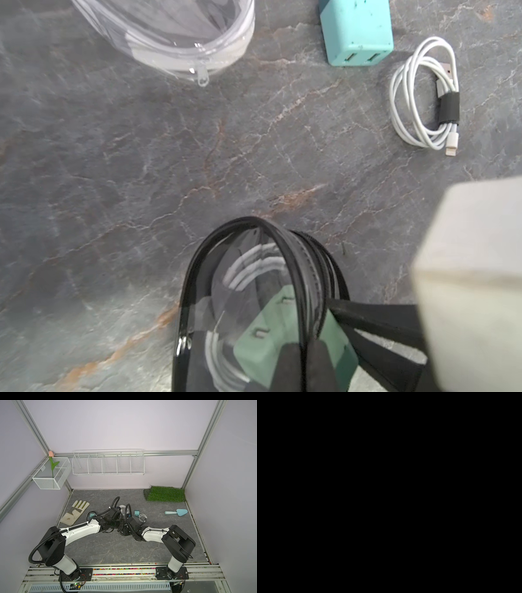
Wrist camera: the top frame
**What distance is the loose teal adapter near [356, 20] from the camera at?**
177 mm

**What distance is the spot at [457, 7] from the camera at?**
232 mm

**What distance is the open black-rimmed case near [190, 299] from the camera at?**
163 mm

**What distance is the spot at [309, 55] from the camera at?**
197 mm

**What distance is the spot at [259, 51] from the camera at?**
189 mm

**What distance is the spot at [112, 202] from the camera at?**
166 mm

